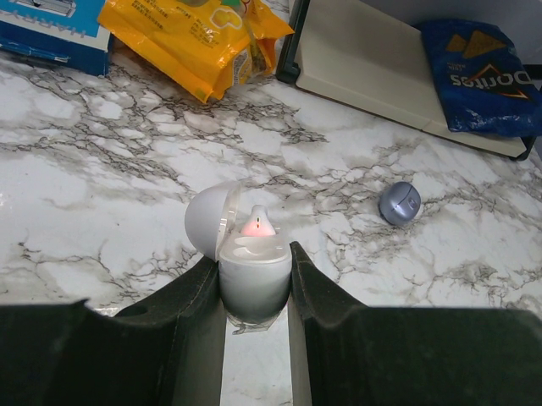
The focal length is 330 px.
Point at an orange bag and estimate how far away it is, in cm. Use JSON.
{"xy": [209, 46], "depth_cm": 31.6}
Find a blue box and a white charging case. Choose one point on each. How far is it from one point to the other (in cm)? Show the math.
Blue box: pixel (59, 31), depth: about 29.5 cm
White charging case: pixel (252, 254), depth: about 10.4 cm
Difference in the image plane: about 25.3 cm
Depth difference = 29.5 - 10.4 = 19.1 cm
Straight-line distance = sqrt(difference in the image plane^2 + depth difference^2) = sqrt(25.3^2 + 19.1^2) = 31.7 cm
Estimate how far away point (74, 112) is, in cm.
30.3
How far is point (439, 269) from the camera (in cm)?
42.1
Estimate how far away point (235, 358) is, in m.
0.27
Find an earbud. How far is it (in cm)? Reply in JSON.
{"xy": [258, 226], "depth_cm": 13.0}
